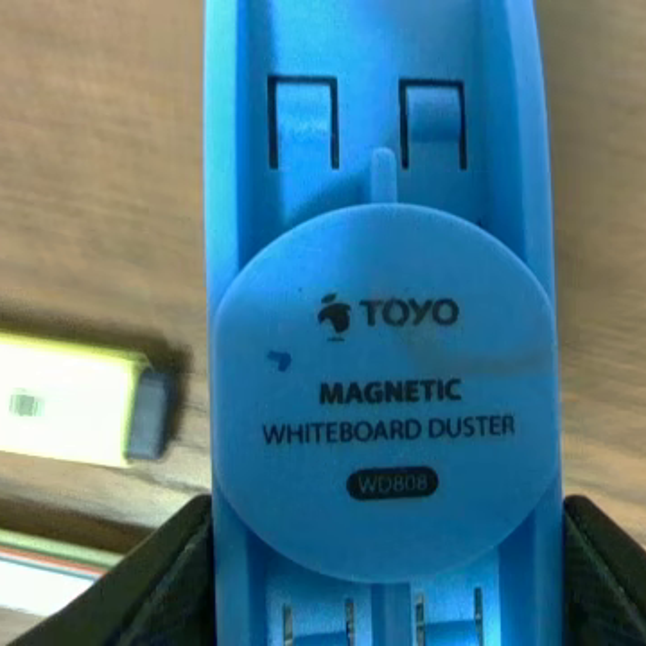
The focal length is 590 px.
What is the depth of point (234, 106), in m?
0.080
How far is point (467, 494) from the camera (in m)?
0.078
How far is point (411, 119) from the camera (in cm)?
8.9
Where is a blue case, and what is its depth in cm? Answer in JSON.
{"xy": [381, 250], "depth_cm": 7.8}
